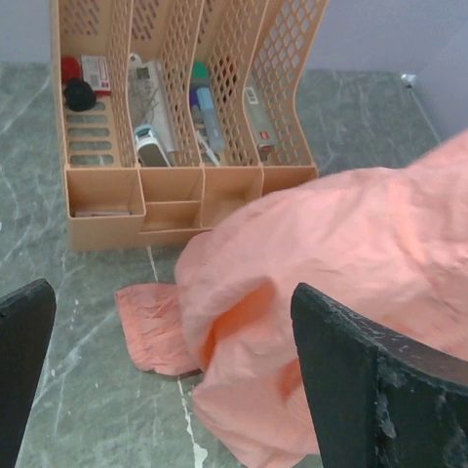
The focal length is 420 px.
Please report the distance between the fingertips and the rack at (136, 205). approximately 14.1 inches
